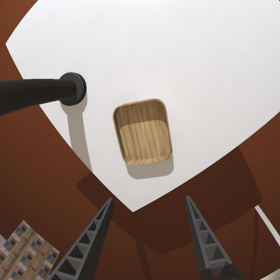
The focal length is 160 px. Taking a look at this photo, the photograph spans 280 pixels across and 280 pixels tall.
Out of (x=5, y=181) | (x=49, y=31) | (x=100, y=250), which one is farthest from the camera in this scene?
(x=5, y=181)

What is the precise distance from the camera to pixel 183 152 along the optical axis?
0.409 metres

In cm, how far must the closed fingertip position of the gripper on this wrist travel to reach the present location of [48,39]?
50.8

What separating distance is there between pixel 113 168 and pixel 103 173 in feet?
0.127

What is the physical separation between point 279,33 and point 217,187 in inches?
47.40

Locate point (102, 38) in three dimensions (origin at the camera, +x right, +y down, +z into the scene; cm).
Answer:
(-10.5, -26.0, 34.3)

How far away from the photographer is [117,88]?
38.0 cm

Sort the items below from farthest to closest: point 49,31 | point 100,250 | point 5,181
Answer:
point 5,181
point 49,31
point 100,250

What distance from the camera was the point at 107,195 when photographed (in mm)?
1338

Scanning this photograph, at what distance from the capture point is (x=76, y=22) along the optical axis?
333mm

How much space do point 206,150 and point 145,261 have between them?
6.513 ft

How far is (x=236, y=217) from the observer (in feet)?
4.190

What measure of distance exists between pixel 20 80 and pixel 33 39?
32.0 centimetres

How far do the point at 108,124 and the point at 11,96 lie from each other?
0.874 feet

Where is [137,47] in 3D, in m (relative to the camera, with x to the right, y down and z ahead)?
(-0.012, -0.225, 0.343)

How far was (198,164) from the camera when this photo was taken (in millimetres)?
415

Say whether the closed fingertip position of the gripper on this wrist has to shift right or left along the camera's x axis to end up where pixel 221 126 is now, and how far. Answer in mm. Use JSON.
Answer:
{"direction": "right", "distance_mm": 206}

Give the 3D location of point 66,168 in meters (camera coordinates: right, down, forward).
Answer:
(-0.668, 0.254, 1.309)

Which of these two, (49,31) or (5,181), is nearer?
(49,31)

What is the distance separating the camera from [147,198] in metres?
0.470

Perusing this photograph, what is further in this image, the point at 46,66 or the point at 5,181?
the point at 5,181

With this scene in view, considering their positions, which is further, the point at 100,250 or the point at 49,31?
the point at 49,31

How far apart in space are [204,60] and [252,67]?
0.138 metres

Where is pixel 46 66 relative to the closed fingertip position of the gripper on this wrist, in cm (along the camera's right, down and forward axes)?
(-28.7, -26.4, 25.9)

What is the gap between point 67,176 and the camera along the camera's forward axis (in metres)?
1.336

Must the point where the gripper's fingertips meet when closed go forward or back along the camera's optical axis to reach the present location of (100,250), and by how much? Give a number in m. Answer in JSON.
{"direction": "back", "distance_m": 0.039}

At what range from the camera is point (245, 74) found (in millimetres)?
323
